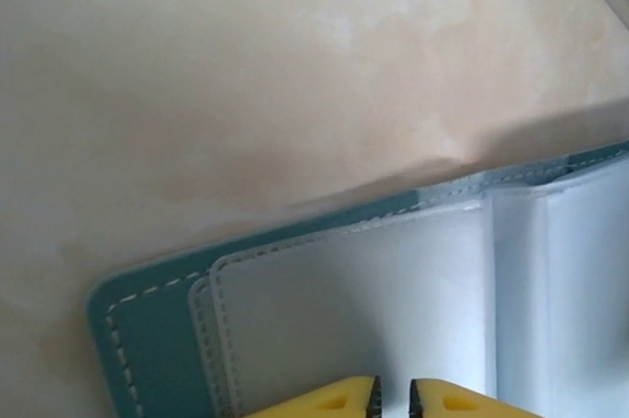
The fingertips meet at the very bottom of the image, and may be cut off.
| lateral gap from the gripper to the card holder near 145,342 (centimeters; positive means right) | -3.7 |
